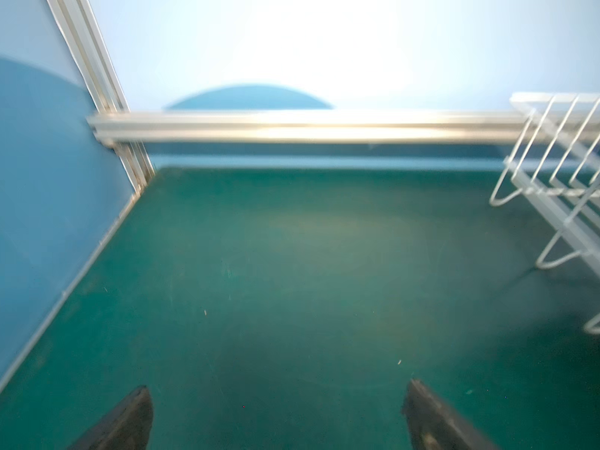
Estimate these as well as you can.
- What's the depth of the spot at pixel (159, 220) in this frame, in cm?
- Roughly 34 cm.
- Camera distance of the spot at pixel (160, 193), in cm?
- Roughly 39 cm.
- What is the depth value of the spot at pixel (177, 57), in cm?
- Roughly 37 cm.
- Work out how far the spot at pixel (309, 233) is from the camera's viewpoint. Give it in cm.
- Roughly 33 cm.
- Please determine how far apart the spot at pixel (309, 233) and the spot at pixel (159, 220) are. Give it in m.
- Roughly 0.21 m.
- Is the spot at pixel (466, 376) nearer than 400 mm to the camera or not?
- Yes.
